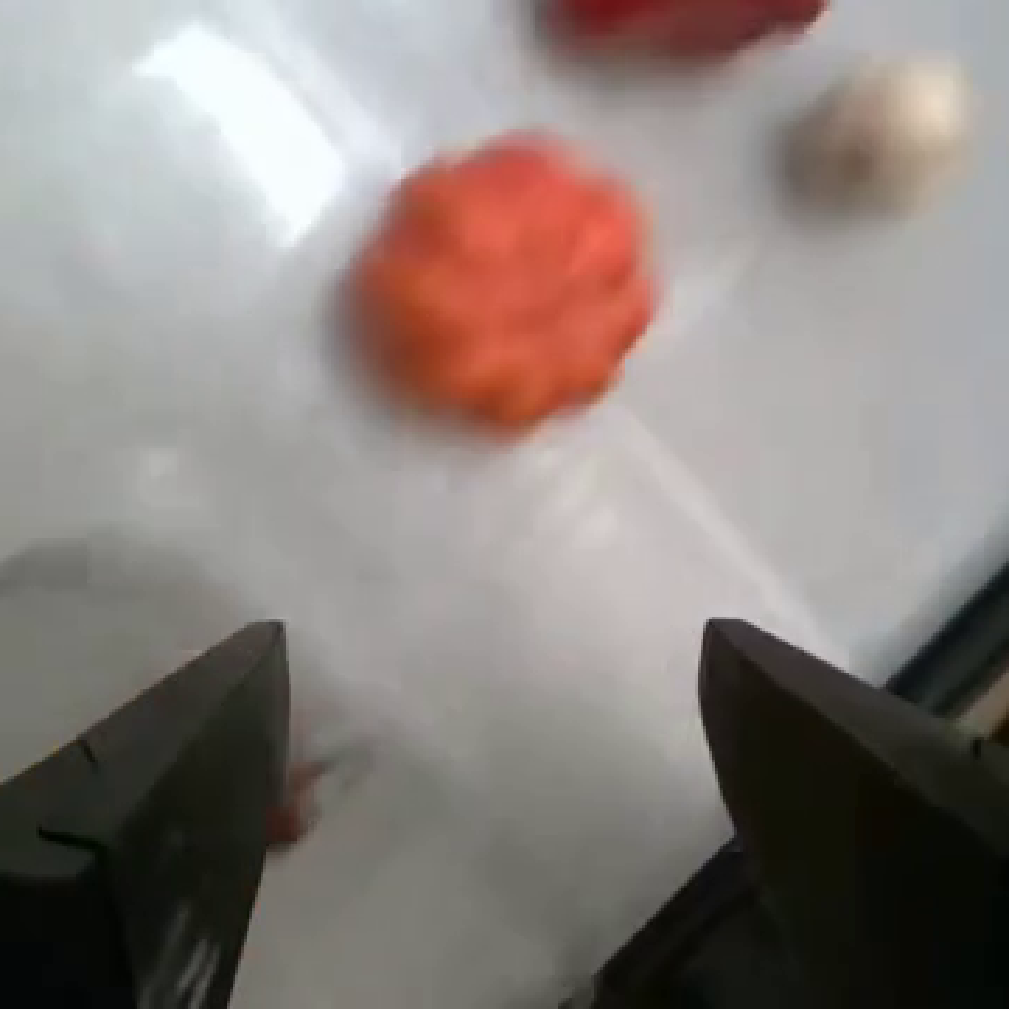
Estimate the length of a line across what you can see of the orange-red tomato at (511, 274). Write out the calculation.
Real size ≈ 8.1 cm
Opposite edges: (433, 412), (579, 157)
Apparent size = √((579 − 433)² + (412 − 157)²) = 294 px
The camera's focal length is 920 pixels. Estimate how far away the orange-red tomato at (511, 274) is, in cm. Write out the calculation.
Distance = focal length × real size ÷ apparent size = 920 × 8.1 ÷ 294 = 25.3 cm
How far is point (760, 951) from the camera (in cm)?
30.1
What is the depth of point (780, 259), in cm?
30.6
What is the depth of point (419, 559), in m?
0.301
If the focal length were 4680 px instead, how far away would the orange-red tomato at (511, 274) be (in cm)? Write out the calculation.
Distance = focal length × real size ÷ apparent size = 4680 × 8.1 ÷ 294 = 128.9 cm
